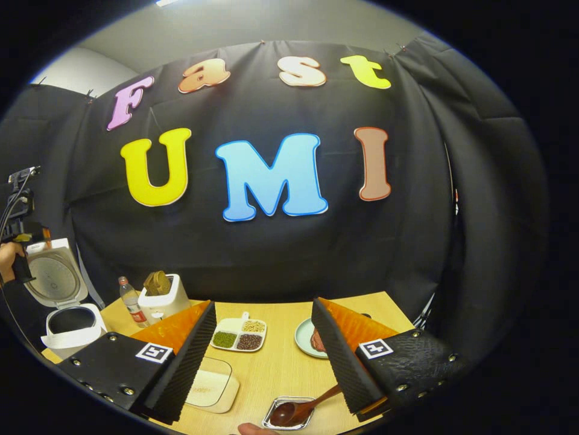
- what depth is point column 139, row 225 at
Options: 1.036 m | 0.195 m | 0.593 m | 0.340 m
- 0.593 m
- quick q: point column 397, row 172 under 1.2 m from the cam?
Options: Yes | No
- Yes
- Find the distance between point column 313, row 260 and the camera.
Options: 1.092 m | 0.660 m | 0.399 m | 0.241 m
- 0.660 m
